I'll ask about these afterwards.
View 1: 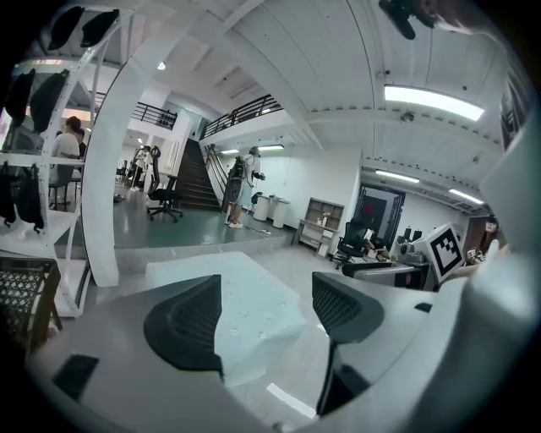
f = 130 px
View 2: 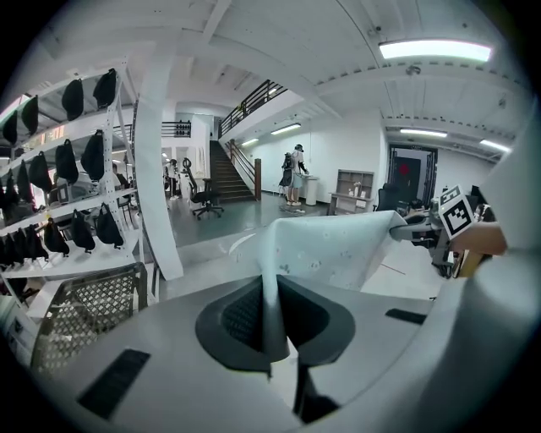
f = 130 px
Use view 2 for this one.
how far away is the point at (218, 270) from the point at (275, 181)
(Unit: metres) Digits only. 4.05
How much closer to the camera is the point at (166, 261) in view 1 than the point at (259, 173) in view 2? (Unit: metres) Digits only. 3.22
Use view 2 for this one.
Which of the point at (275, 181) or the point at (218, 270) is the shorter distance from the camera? point at (218, 270)
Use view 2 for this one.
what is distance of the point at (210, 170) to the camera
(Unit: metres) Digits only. 2.80
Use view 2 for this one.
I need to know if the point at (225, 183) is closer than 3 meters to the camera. No
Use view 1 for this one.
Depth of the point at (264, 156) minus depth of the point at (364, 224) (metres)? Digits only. 1.85
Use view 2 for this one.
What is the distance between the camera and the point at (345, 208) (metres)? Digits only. 2.92
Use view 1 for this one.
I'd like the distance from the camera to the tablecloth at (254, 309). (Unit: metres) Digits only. 0.37
